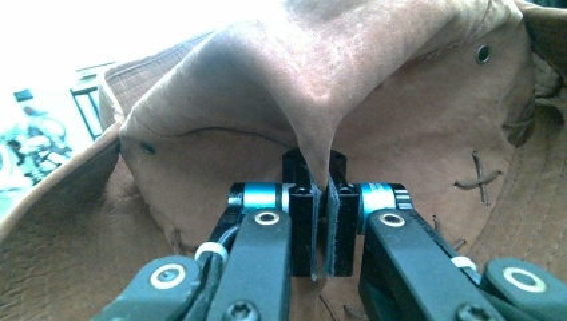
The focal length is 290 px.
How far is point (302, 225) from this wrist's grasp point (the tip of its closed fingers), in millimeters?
30

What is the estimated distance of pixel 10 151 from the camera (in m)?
2.192

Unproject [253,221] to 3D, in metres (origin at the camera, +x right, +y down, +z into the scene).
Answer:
(-0.008, 0.015, 0.074)

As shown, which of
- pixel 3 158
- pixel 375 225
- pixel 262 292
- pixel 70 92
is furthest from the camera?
pixel 70 92

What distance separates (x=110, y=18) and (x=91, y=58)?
1.266 ft

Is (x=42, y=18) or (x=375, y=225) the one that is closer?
(x=375, y=225)

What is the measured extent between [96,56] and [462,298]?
10.242 ft

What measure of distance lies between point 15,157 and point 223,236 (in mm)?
2917

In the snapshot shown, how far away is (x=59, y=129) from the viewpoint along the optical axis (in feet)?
8.652

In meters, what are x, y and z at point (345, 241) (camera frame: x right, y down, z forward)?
(0.019, 0.025, 0.089)

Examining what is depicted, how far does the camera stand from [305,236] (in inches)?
3.42

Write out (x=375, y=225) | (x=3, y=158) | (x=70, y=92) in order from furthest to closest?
(x=70, y=92)
(x=3, y=158)
(x=375, y=225)

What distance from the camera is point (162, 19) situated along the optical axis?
249.6 centimetres

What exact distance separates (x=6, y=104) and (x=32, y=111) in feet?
0.645

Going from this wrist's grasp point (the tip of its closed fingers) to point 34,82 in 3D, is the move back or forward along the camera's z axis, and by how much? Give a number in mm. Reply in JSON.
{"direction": "forward", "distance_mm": 2394}

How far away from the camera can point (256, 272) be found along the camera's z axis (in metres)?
0.057

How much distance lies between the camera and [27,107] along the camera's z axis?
2.555 metres

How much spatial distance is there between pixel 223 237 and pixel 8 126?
3.129 meters

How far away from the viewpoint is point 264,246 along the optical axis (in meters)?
0.065

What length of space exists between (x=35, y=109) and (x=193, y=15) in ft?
5.380

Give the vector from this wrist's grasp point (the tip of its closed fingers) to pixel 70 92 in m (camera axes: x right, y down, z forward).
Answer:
(-1.791, -0.572, 2.289)

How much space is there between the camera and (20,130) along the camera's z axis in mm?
2388

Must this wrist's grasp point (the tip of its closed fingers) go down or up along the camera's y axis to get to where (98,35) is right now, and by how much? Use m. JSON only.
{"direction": "up", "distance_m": 1.078}

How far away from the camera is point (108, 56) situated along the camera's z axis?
2.536 m

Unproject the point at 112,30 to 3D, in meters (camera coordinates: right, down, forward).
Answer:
(-1.461, -1.118, 2.466)

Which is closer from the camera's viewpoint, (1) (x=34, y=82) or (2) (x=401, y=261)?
(2) (x=401, y=261)

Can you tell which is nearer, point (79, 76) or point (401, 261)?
point (401, 261)
